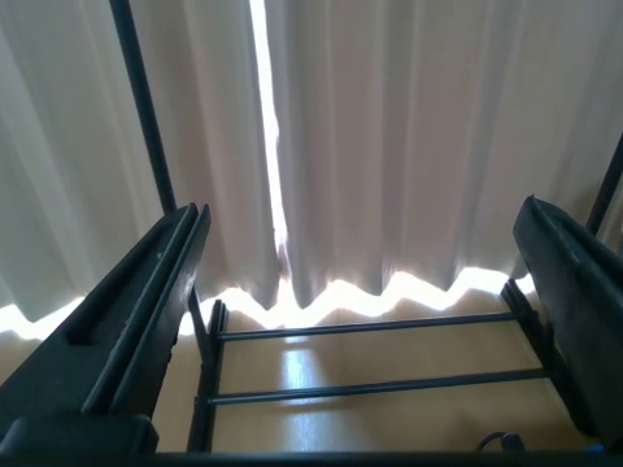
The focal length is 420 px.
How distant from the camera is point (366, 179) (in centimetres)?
89.7

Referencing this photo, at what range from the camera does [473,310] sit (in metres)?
1.05

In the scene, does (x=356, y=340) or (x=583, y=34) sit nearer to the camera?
(x=583, y=34)

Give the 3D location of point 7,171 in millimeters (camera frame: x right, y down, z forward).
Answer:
(-616, -125, 878)

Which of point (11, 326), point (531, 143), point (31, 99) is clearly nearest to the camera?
point (31, 99)

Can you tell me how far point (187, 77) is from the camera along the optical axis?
0.80 m

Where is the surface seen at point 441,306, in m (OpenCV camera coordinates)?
(0.334, 0.187, 1.075)

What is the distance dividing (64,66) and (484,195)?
87.8 cm

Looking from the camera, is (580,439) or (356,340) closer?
(580,439)

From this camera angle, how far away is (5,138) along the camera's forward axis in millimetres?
839

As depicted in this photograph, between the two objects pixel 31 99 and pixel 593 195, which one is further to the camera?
pixel 593 195

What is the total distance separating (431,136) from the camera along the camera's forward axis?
862 mm

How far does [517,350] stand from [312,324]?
482 millimetres

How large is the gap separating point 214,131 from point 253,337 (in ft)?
1.58

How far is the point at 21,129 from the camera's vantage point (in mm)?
801

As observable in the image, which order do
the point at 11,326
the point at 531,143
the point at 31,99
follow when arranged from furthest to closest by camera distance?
the point at 11,326 → the point at 531,143 → the point at 31,99

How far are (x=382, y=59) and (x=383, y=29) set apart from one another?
49 millimetres

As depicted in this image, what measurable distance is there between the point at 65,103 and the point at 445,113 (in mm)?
708

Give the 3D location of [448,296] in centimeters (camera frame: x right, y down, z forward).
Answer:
(35.5, 16.3, 108.7)

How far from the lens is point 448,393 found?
0.88 metres

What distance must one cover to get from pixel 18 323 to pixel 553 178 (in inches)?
52.34

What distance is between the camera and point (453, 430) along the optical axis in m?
0.82

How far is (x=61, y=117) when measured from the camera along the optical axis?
78.1 centimetres
